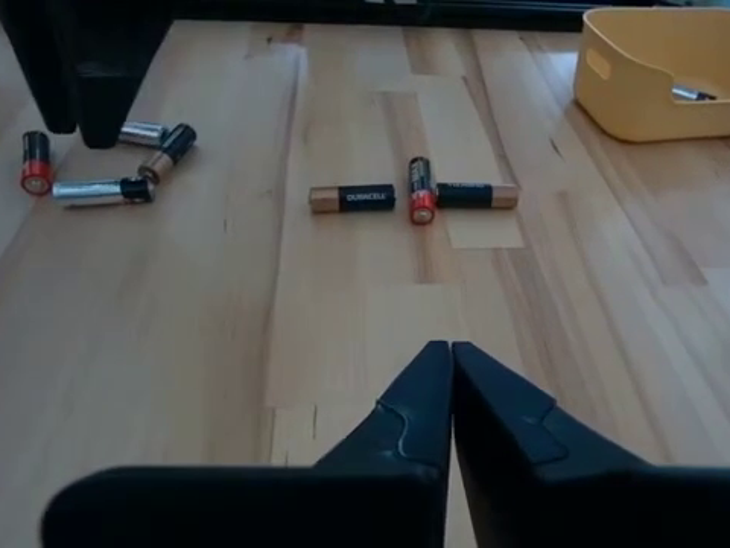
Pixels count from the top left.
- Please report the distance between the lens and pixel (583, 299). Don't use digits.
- twenty-five centimetres
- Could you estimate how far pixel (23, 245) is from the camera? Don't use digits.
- twenty-seven centimetres
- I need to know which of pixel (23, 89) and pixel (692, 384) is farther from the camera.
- pixel (23, 89)
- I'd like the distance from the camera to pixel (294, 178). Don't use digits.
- thirty-one centimetres
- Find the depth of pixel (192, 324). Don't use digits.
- twenty-three centimetres
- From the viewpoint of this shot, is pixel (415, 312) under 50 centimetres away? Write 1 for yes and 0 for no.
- 1
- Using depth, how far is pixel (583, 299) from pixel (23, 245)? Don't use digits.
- twenty-nine centimetres
